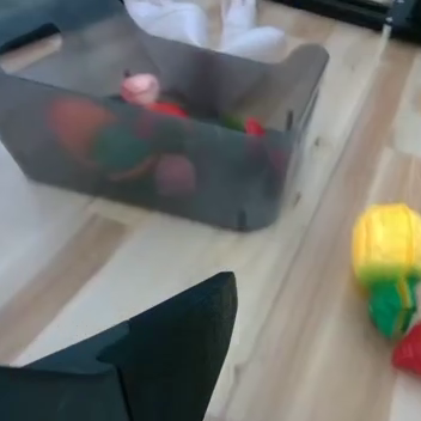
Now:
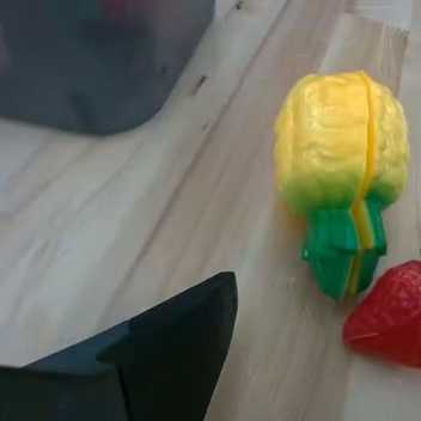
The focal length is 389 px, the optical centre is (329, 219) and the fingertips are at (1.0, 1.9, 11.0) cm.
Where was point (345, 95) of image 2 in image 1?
[394, 219]
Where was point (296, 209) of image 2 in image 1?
[365, 283]
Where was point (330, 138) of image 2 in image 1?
[386, 244]
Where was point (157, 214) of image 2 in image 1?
[280, 282]
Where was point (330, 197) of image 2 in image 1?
[386, 277]
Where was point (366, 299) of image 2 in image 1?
[405, 338]
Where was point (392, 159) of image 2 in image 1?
out of view
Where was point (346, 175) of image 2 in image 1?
[395, 265]
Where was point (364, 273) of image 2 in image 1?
[405, 322]
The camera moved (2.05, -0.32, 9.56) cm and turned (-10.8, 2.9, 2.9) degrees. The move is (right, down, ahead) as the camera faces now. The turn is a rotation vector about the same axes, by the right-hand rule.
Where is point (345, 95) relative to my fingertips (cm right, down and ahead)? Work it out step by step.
Same point in image 1: (394, 219)
Lens distortion: small
Without the rotation = (394, 219) rotated by (10.8, -2.9, -2.9) degrees = (373, 142)
Parallax in y = 142 - 95 = 47 px
Pixels from centre = 142 - 219 = -77 px
Depth = (focal length × move down - pixels from centre × move ahead) / parallax = (389 × (-0.32) - (-77) × 9.56) / 47 = (-124.48 - (-736.12)) / 47 = 611.64 / 47 = 13.0 cm
Right of the camera = (x - centre x) × depth / focal length = (345 - 329) × 13.0 / 389 = 0.5 cm
Down from the camera = (y - centre y) × depth / focal length = (95 - 219) × 13.0 / 389 = -4.1 cm
Offset = (right, down, depth) - fingertips = (0.5, -4.1, 13.0) - (1.0, 1.9, 11.0) = (-0.5, -6.0, 2.0) cm
Is that point where the fingertips would close? no
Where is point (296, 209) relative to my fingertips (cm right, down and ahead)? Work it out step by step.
Same point in image 1: (365, 283)
Lens distortion: small
Without the rotation = (365, 283) rotated by (10.8, -2.9, -2.9) degrees = (346, 208)
Parallax in x = 346 - 296 = 50 px
Pixels from centre = 346 - 329 = 17 px
Depth = (focal length × move right - pixels from centre × move ahead) / parallax = (389 × 2.05 - 17 × 9.56) / 50 = (797.45 - 162.52) / 50 = 634.93 / 50 = 12.7 cm
Right of the camera = (x - centre x) × depth / focal length = (296 - 329) × 12.7 / 389 = -1.1 cm
Down from the camera = (y - centre y) × depth / focal length = (209 - 219) × 12.7 / 389 = -0.3 cm
Offset = (right, down, depth) - fingertips = (-1.1, -0.3, 12.7) - (1.0, 1.9, 11.0) = (-2.1, -2.2, 1.7) cm
Is that point where the fingertips would close? no
